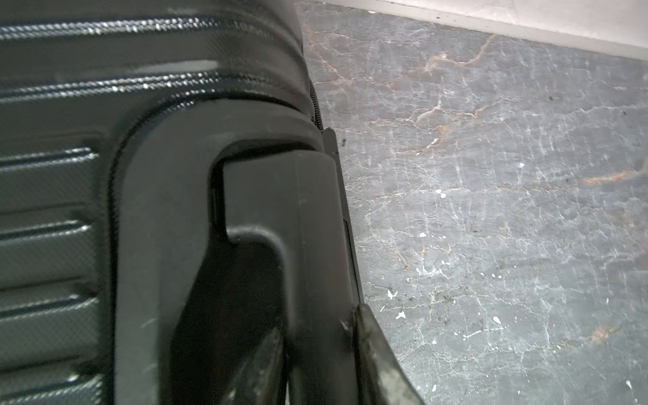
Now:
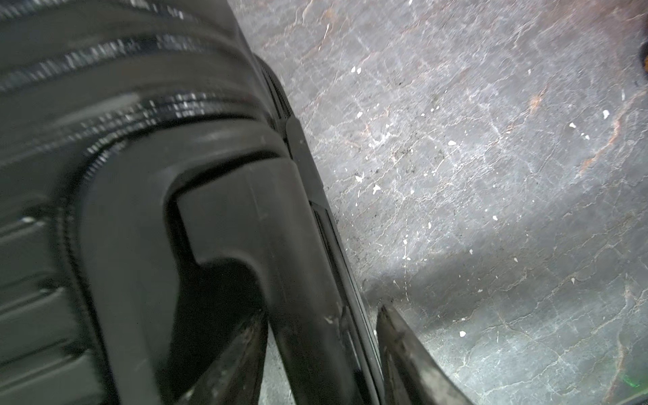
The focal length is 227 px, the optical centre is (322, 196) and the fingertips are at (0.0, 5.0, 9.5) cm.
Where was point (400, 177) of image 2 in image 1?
[430, 319]
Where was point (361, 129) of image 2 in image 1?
[417, 249]
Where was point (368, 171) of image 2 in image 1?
[402, 293]
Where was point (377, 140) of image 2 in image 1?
[426, 270]
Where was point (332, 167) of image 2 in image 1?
[371, 266]
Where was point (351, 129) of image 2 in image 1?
[407, 243]
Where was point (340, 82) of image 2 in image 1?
[420, 194]
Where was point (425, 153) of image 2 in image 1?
[466, 312]
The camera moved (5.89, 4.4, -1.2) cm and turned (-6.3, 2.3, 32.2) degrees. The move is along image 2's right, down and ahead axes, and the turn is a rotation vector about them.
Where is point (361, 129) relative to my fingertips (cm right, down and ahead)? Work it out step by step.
Match in image 1: (417, 249)
Lens distortion: small
Without the rotation = (417, 249) rotated by (6.3, -2.3, -32.2) degrees = (413, 169)
Shift in x = 413 - 361 = 52 px
Pixels from centre = 413 - 322 = 91 px
Depth = (focal length · move right - pixels from centre · move ahead) / shift = (227 · 5.89 - 91 · (-1.2)) / 52 = (1337.03 - (-109.2)) / 52 = 1446.23 / 52 = 27.8 cm
Right of the camera ≈ 4.8 cm
Down from the camera ≈ -7.7 cm
Offset = (right, down, depth) - fingertips = (4.8, -7.7, 27.8) - (0.0, 5.0, 9.5) = (4.8, -12.7, 18.3) cm
Between the fingers? no
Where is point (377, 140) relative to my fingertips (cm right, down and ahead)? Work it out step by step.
Match in image 1: (426, 270)
Lens distortion: small
Without the rotation = (426, 270) rotated by (6.3, -2.3, -32.2) degrees = (430, 182)
Shift in x = 430 - 377 = 53 px
Pixels from centre = 430 - 322 = 108 px
Depth = (focal length · move right - pixels from centre · move ahead) / shift = (227 · 5.89 - 108 · (-1.2)) / 53 = (1337.03 - (-129.6)) / 53 = 1466.63 / 53 = 27.7 cm
Right of the camera ≈ 6.7 cm
Down from the camera ≈ -6.3 cm
Offset = (right, down, depth) - fingertips = (6.7, -6.3, 27.7) - (0.0, 5.0, 9.5) = (6.7, -11.3, 18.2) cm
Between the fingers? no
